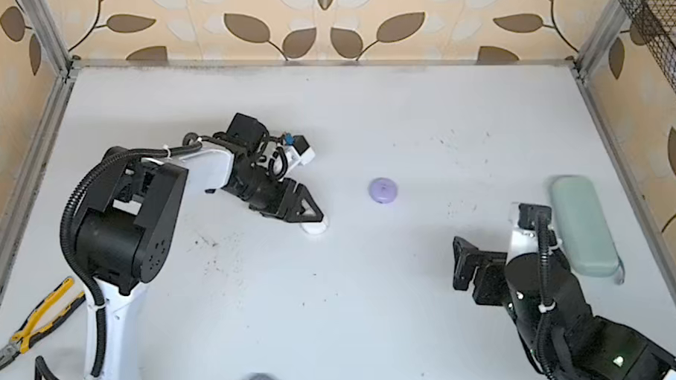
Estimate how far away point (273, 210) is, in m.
0.885
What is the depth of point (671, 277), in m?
0.963
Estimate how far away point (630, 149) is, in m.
1.123
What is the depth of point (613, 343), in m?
0.562
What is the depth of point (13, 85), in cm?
106.5
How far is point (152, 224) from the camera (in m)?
0.560
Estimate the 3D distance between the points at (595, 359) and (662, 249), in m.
0.571
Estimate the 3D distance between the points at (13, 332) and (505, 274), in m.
0.733
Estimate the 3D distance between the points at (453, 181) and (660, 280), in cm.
36.5
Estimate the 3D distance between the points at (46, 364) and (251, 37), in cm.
73.9
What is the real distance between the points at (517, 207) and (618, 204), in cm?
43.7
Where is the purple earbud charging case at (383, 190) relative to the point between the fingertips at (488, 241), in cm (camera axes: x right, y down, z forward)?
-11.7, -4.6, 20.9
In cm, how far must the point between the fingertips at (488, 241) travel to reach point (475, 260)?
9.7
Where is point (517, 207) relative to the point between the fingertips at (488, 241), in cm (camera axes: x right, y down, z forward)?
0.1, -6.4, -9.9
